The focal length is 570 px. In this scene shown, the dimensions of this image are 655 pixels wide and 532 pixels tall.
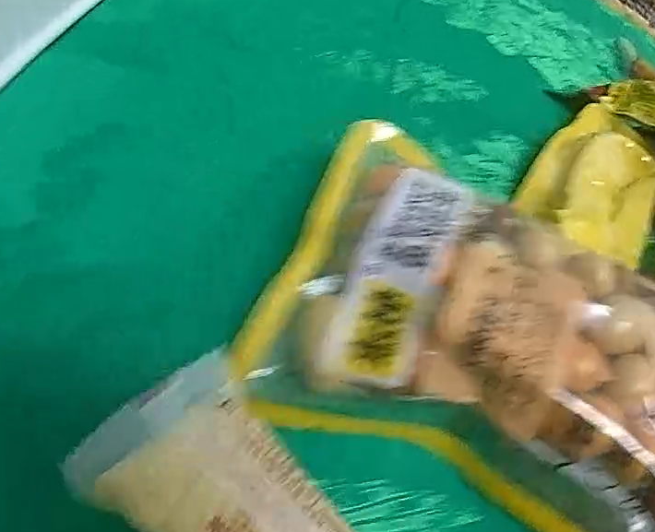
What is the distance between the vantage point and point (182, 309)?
13.9cm

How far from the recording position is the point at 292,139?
0.619ft

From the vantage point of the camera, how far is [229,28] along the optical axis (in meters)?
0.224

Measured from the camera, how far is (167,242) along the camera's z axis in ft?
0.492

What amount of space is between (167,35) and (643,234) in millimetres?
193

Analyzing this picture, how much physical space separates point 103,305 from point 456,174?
0.132 m

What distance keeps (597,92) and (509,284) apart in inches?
7.64

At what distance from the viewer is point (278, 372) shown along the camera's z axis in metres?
0.125

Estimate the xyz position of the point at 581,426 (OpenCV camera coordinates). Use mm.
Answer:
(59, 31, 116)

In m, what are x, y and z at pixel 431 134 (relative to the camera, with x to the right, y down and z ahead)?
(0.041, -0.052, 0.214)

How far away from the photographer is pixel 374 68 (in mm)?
232

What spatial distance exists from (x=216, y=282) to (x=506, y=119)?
16.2 cm

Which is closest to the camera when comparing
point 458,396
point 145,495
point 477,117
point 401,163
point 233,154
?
point 145,495

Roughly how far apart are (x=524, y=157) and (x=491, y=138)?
0.016 metres

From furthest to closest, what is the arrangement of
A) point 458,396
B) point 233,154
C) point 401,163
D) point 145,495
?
1. point 233,154
2. point 401,163
3. point 458,396
4. point 145,495

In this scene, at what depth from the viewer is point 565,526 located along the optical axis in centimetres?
12.1

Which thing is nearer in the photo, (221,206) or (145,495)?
(145,495)

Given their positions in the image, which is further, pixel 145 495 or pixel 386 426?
pixel 386 426

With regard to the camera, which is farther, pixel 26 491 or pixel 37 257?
pixel 37 257

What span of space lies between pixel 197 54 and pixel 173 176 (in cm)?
7.0

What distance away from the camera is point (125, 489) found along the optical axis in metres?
0.102

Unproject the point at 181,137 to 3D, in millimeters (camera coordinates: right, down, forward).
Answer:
(-44, -42, 176)

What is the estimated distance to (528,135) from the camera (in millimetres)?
241
